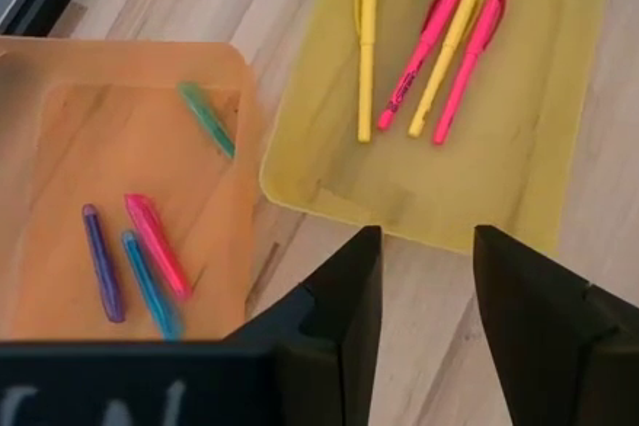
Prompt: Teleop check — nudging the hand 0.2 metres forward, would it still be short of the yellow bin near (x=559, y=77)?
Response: Yes

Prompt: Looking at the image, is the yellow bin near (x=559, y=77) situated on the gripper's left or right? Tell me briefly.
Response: Right, as far as I can tell.

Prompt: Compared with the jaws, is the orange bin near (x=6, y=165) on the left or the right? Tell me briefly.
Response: Left, no doubt.

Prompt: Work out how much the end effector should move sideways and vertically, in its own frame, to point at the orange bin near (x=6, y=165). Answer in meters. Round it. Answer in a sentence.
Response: Move the gripper 0.29 metres to the left and 0.06 metres down.

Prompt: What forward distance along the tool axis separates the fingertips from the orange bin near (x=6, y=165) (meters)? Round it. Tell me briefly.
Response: Still 0.22 metres.

